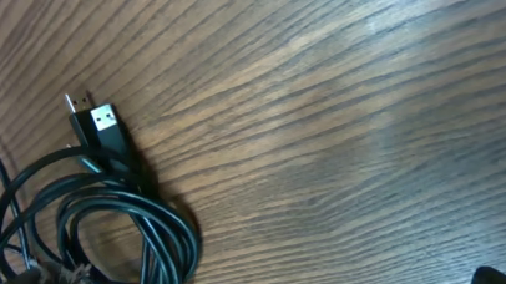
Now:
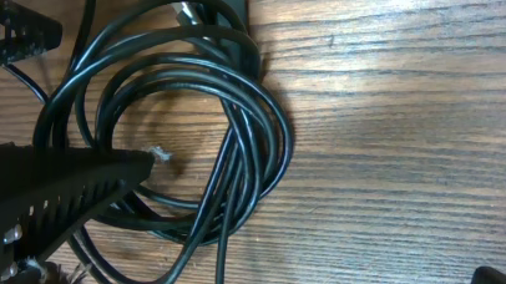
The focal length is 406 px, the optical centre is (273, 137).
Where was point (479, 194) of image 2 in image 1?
[292, 244]
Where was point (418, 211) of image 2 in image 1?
[260, 266]
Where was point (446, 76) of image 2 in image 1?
[231, 165]
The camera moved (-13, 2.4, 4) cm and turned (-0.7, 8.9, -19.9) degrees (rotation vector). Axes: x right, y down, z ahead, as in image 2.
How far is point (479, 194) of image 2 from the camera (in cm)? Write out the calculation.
Match in image 1: (292, 244)
Lens distortion: small
Without the rotation = (292, 244) rotated by (0.7, -8.9, 19.9) degrees = (193, 229)
Parallax in x = 193 - 479 = -286 px
Pixels from centre = 193 - 273 = -80 px
Depth = (focal length * move right - pixels from centre * move ahead) / parallax = (406 * (-13) - (-80) * 4) / (-286) = (-5278 - (-320)) / (-286) = -4958 / (-286) = 17.3 cm
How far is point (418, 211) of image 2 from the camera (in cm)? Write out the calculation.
Match in image 1: (260, 266)
Lens distortion: small
Without the rotation = (260, 266) rotated by (0.7, -8.9, 19.9) degrees = (154, 240)
Parallax in x = 154 - 418 = -264 px
Pixels from centre = 154 - 273 = -119 px
Depth = (focal length * move right - pixels from centre * move ahead) / parallax = (406 * (-13) - (-119) * 4) / (-264) = (-5278 - (-476)) / (-264) = -4802 / (-264) = 18.2 cm
